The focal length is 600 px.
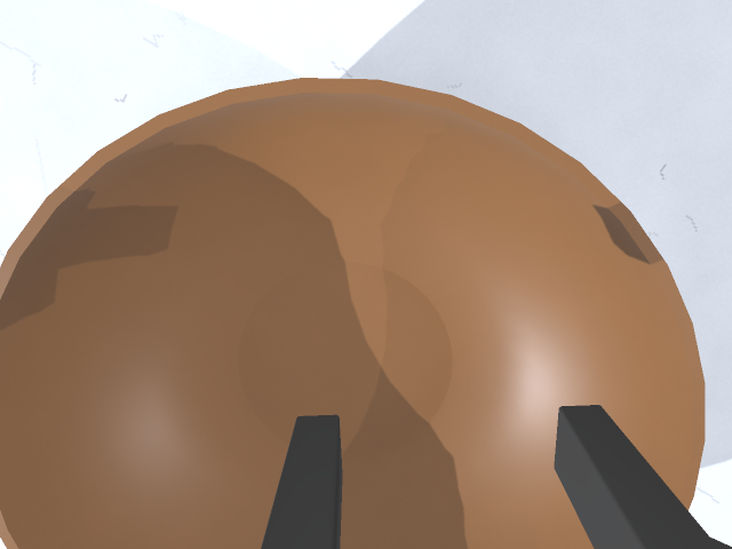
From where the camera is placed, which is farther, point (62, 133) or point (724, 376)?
point (724, 376)

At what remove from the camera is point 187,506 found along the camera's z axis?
0.666 feet

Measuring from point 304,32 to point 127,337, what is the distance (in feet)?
0.358

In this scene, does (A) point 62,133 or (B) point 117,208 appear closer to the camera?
(B) point 117,208

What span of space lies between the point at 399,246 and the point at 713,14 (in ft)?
0.384

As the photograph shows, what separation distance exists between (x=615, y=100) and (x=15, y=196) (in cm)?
19.5

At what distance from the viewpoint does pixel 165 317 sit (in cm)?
19.3

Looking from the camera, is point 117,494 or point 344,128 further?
point 117,494

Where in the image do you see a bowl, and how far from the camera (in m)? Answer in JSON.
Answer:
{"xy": [329, 305], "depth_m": 0.201}

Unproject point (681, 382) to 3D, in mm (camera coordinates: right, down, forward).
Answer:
(79, 27, 149)

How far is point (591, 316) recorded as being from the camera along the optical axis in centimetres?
17.3

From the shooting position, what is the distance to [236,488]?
0.694ft

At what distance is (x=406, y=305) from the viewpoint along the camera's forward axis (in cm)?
20.1

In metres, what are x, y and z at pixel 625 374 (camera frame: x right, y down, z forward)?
(0.074, 0.029, 0.171)

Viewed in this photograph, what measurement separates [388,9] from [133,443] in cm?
15.9

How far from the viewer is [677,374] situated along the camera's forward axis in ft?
0.492

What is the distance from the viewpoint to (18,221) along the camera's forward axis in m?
0.198

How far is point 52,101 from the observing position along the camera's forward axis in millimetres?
188
